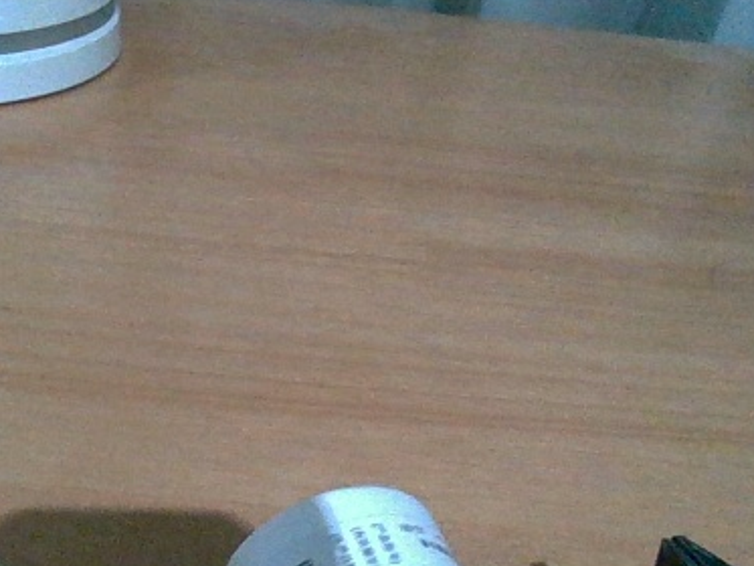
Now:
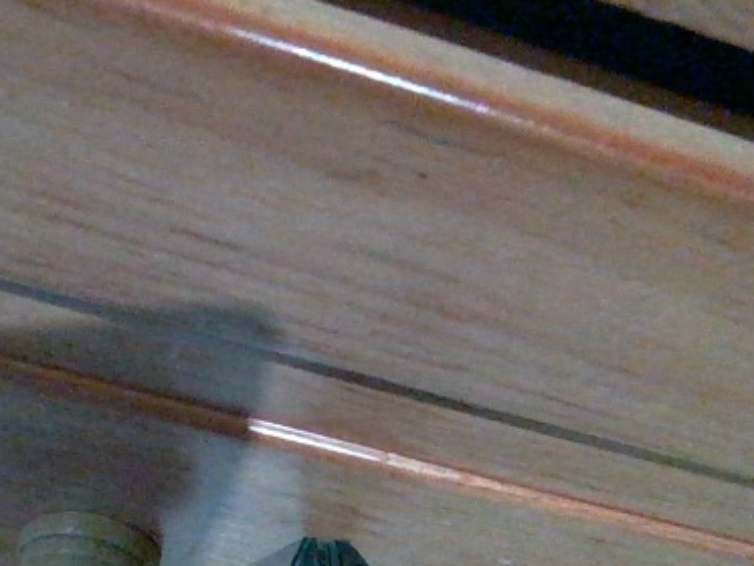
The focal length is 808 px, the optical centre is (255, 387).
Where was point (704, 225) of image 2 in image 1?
out of view
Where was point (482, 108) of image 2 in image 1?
out of view
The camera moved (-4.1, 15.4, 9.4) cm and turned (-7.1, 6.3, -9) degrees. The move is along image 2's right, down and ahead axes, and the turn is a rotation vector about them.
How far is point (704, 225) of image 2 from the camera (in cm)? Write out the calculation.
Same point in image 1: out of view, so can't triangulate
Depth ≈ 6.1 cm
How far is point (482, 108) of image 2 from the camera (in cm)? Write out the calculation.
Same point in image 1: out of view, so can't triangulate
Depth ≈ 5.7 cm
